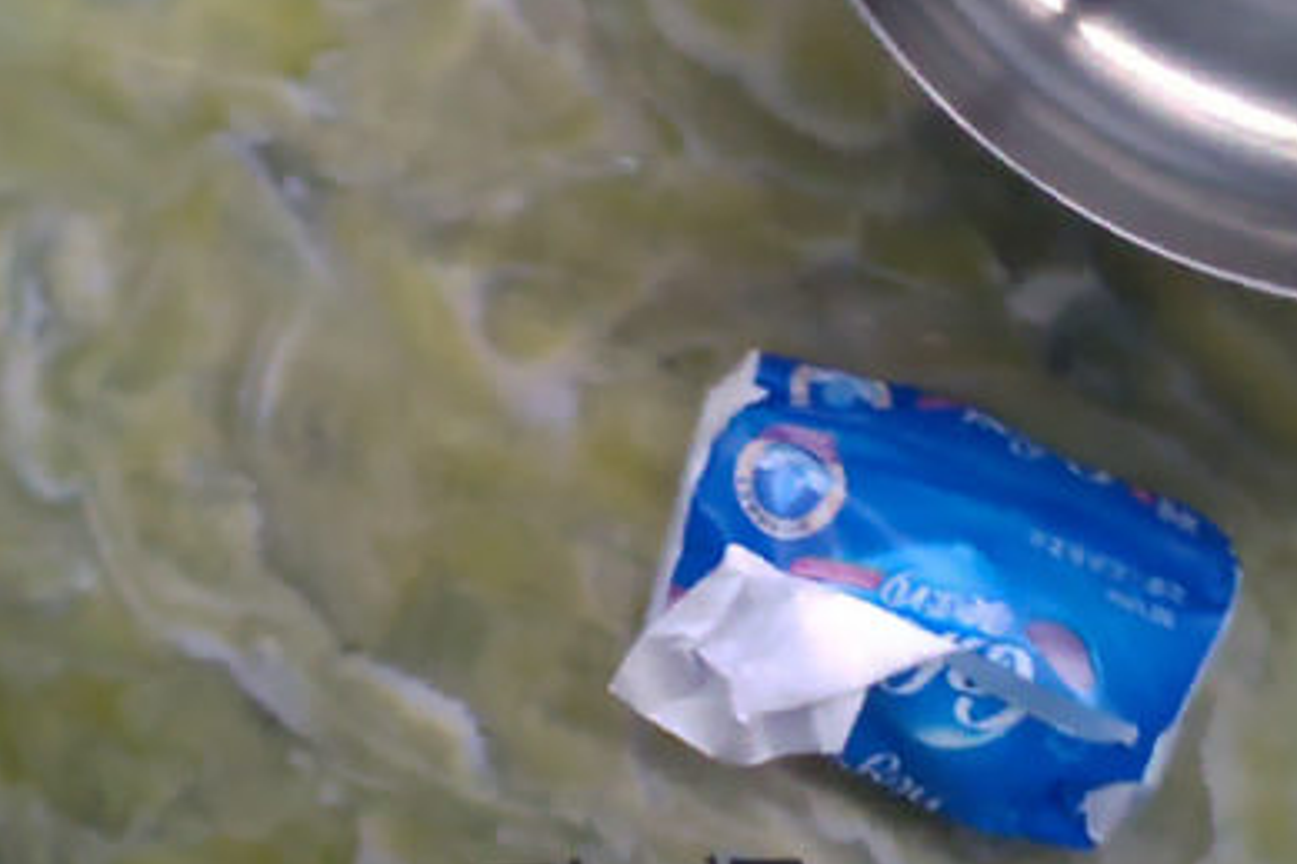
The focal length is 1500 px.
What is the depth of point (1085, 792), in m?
0.413
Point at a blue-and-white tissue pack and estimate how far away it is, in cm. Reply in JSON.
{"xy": [941, 605], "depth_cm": 40.2}
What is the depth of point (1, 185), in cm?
47.2
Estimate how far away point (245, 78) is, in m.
0.449
